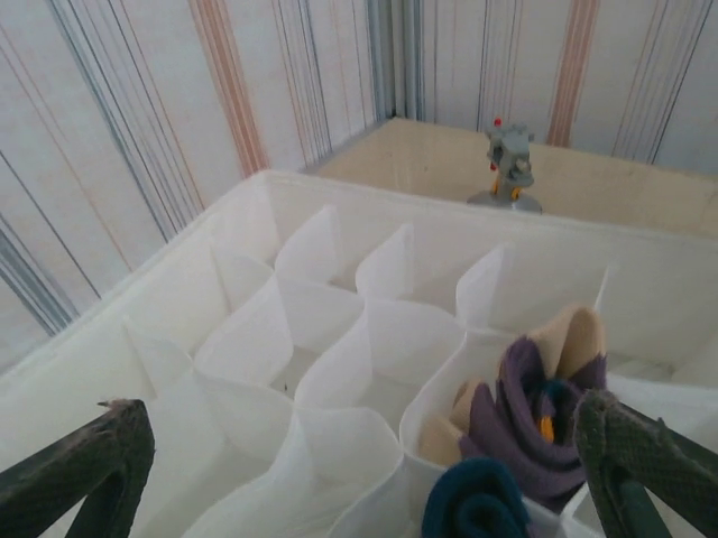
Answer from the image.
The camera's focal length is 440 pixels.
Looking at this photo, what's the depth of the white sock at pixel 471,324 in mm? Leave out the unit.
Not in the image.
Locate the box with one point.
338,207
Pick the nearer of the surface at 28,28 and the surface at 506,212.
surface at 506,212
Taking 130 millimeters as the threshold, is the surface at 217,453 beyond it from the camera? Write 1 for yes and 0 for no.
1
